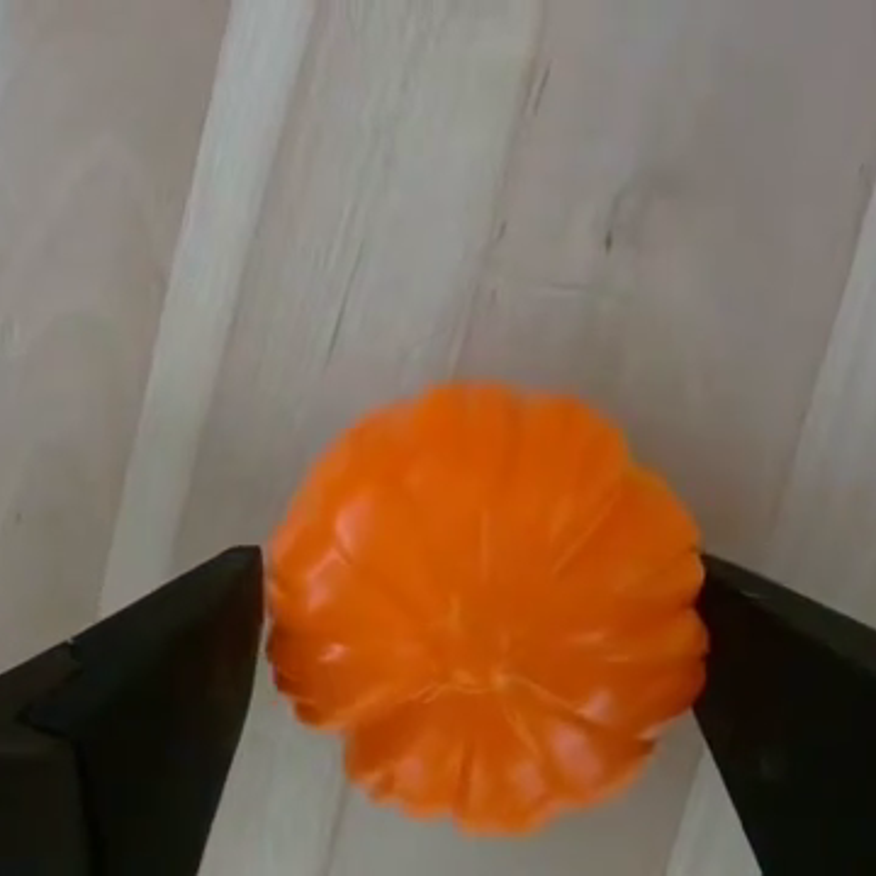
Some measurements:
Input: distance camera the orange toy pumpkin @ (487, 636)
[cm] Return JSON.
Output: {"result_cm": 8.5}
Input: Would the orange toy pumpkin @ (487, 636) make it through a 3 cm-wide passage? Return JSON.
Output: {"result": false}
